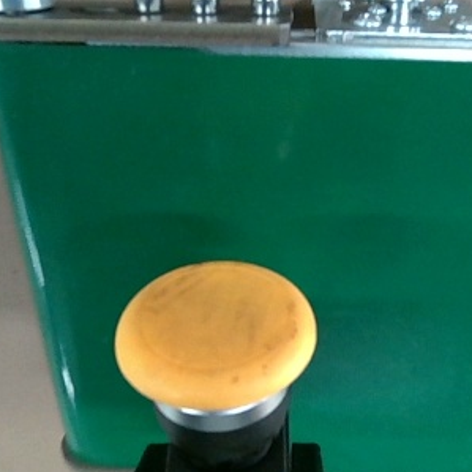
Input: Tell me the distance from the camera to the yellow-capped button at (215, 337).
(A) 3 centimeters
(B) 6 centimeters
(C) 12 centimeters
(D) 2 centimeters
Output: (C) 12 centimeters
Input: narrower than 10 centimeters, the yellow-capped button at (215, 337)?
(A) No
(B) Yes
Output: (B) Yes
